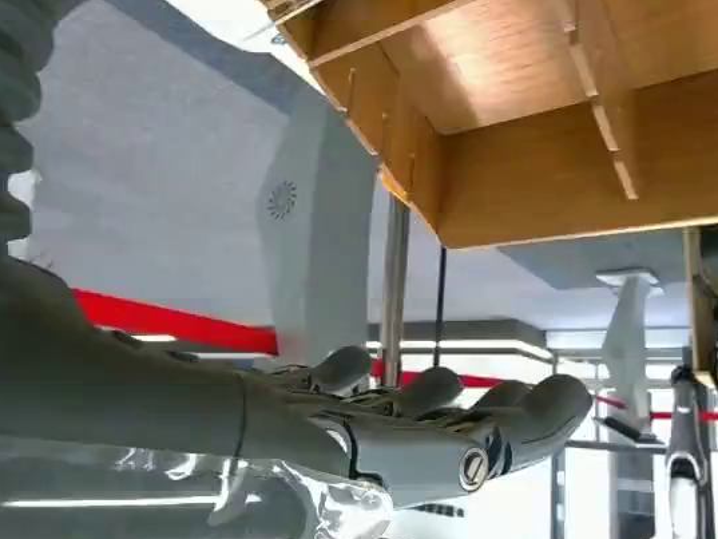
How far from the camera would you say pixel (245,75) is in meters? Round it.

1.8 m

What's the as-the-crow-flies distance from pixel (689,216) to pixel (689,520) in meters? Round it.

1.8 m

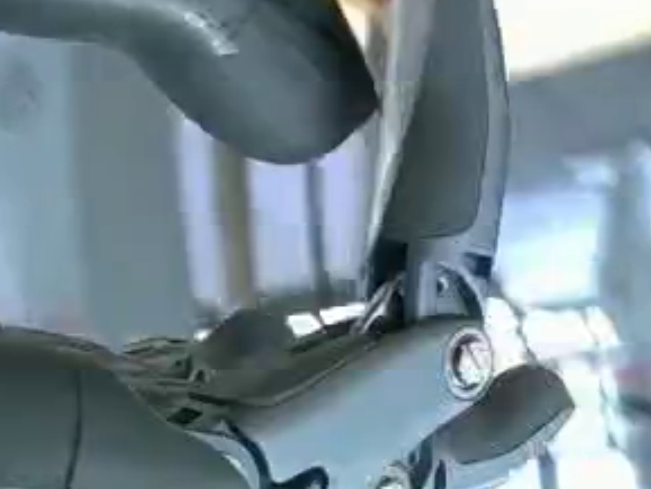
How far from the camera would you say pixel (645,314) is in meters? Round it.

3.5 m

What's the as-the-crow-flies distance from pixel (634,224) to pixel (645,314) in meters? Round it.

0.3 m

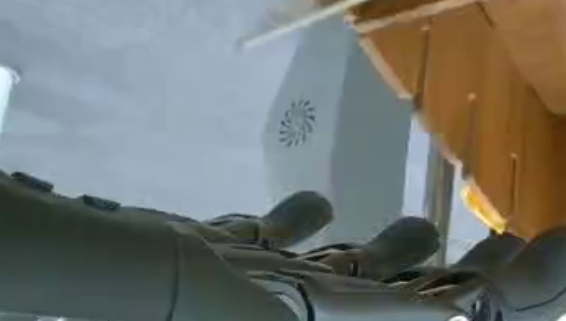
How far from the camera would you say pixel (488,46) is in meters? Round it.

0.2 m

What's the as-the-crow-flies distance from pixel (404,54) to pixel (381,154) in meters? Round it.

1.1 m

